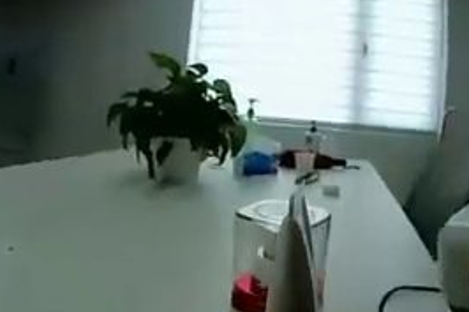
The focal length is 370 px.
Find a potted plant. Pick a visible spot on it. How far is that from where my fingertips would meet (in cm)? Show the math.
Where the fingertips would meet: at (275, 299), depth ≈ 12.4 cm
Potted plant: at (182, 122), depth ≈ 94.1 cm
Ahead = object depth - fingertip depth = 94.1 - 12.4 = 81.7 cm
Right of the fingertips ≈ -25.6 cm
Down from the fingertips ≈ -13.7 cm
Distance = √(ahead² + right² + down²) = √(81.7² + (-25.6)² + (-13.7)²) = 86.7 cm
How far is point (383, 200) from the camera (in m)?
0.999
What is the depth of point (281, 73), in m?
2.507
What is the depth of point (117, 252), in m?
0.483
